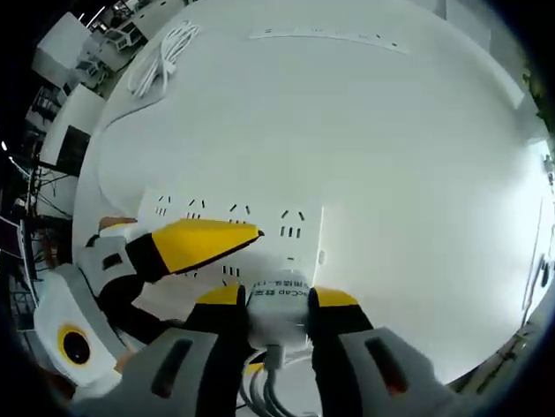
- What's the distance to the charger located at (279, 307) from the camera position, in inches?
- 3.3 in.
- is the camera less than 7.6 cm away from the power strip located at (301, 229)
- No.
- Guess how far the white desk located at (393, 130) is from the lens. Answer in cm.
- 16.8 cm.
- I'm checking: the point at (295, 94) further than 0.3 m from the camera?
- No.
